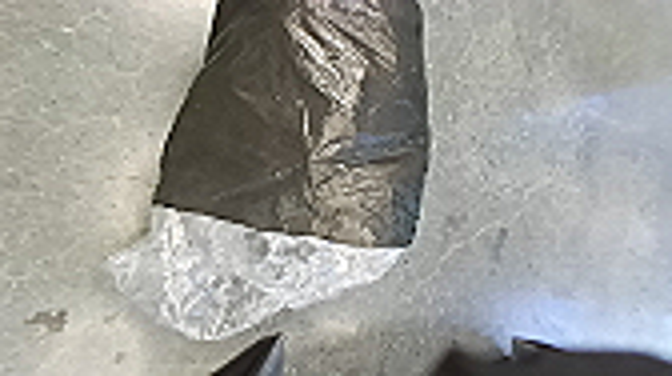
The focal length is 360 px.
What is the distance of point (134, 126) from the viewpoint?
1.569 ft

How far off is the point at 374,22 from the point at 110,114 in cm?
35.2

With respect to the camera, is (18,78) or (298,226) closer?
(298,226)

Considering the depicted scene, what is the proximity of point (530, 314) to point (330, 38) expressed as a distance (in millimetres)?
745

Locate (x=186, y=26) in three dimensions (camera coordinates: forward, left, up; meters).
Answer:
(0.508, 0.210, 0.228)

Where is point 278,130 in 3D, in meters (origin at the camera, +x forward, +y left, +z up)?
(0.347, 0.055, 0.056)

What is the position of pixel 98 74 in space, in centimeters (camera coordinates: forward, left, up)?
(46.2, 30.3, 14.6)

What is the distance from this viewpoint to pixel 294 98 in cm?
34.3

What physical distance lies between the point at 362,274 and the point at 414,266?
256 mm

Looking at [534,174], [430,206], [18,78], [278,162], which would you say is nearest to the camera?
[278,162]

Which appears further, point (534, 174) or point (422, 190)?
point (534, 174)

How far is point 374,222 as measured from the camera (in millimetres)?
358

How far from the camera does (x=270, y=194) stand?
1.151 ft

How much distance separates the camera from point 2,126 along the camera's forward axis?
0.42 meters

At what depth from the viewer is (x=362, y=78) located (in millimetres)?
357

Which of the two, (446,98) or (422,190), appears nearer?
(422,190)

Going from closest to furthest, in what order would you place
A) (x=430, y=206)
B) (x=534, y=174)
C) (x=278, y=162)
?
(x=278, y=162) → (x=430, y=206) → (x=534, y=174)

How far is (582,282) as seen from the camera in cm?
87.1

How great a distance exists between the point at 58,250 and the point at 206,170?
229mm

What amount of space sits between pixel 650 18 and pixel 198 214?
133.3 cm

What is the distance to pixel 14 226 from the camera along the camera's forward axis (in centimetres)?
42.3

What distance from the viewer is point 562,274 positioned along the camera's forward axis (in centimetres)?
84.0

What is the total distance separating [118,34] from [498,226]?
738 millimetres
